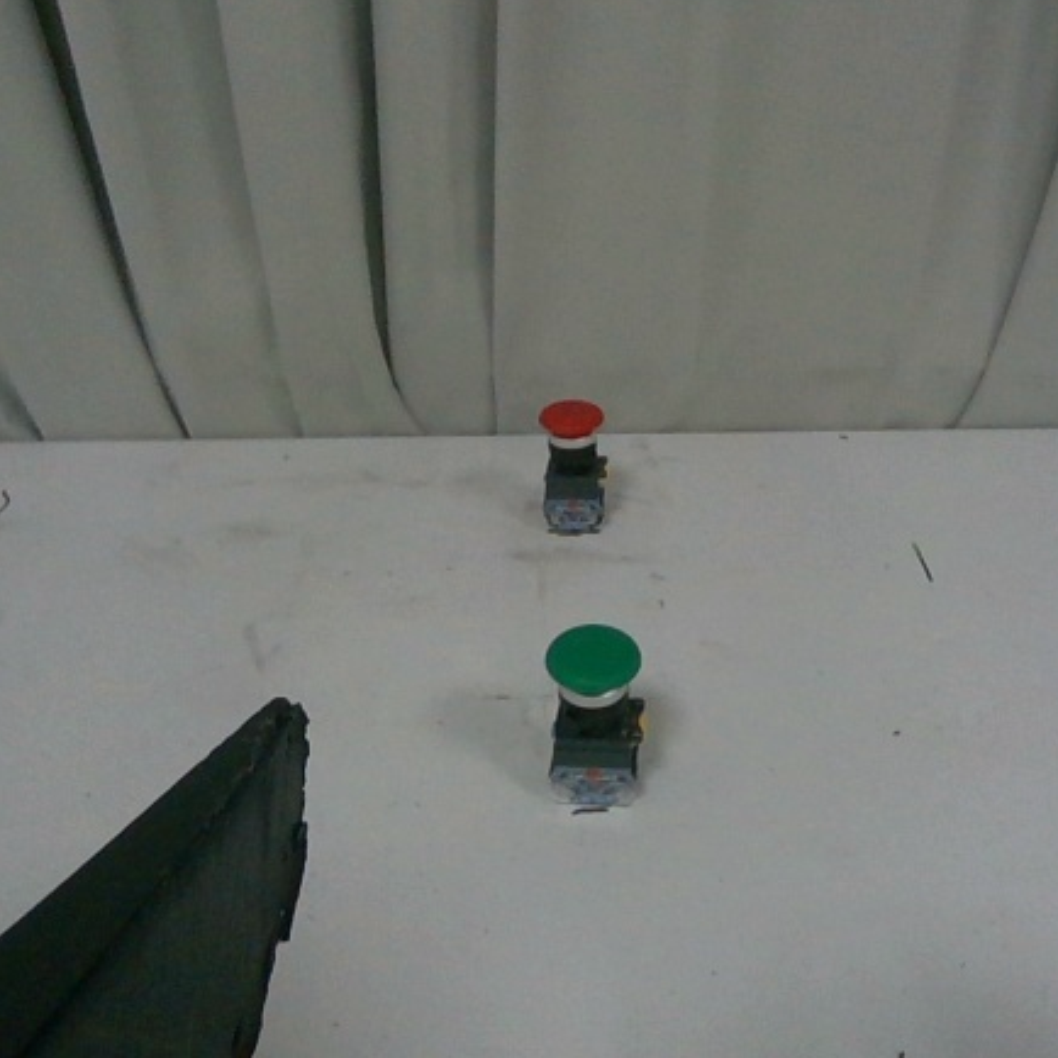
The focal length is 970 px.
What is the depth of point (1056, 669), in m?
0.487
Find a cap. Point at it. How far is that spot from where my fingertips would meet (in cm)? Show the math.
Where the fingertips would meet: pixel (660, 703), depth ≈ 10.0 cm
Cap: pixel (591, 656), depth ≈ 38.9 cm
Ahead = object depth − fingertip depth = 38.9 − 10.0 = 28.9 cm
Right of the fingertips ≈ -0.5 cm
Down from the fingertips ≈ 4.6 cm
Straight-line distance = √(ahead² + right² + down²) = √(28.9² + (-0.5)² + 4.6²) = 29.3 cm
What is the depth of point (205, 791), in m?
0.082
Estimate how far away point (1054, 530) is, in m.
0.591
